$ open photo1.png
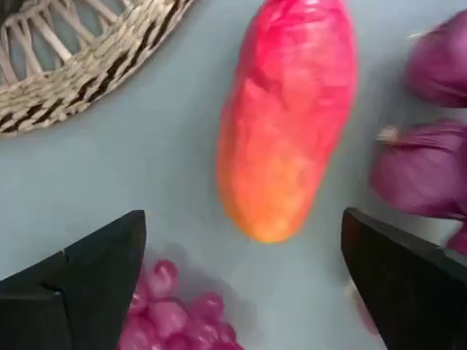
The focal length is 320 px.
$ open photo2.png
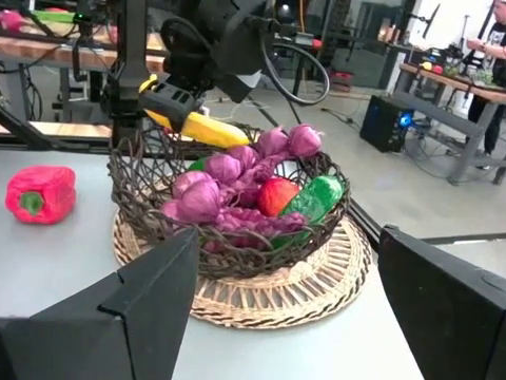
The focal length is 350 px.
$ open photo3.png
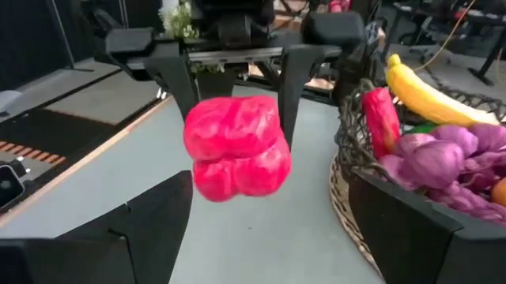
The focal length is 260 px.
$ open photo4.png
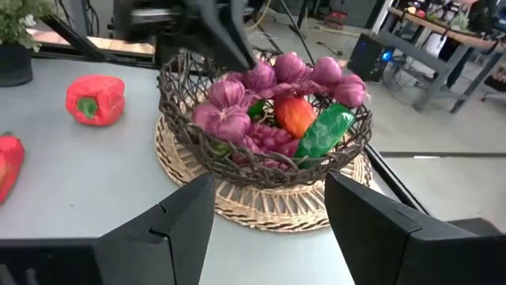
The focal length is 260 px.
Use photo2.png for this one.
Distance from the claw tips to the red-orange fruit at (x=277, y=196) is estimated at 38.1 cm.
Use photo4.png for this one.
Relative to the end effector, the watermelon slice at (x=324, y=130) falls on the right.
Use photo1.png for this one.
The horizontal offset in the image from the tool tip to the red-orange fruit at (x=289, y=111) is 1.7 cm right.
